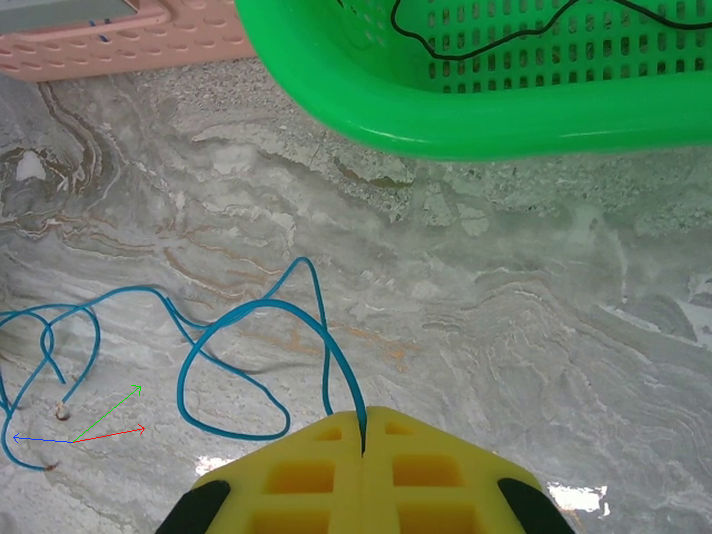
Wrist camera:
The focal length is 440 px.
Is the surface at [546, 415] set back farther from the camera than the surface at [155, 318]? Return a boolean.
false

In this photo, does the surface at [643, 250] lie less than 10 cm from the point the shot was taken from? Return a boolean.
false

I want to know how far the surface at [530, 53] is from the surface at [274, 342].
17.7 cm

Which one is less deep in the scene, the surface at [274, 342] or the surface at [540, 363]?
the surface at [540, 363]

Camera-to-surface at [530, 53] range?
18.7 cm

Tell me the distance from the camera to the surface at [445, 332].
19.8 cm

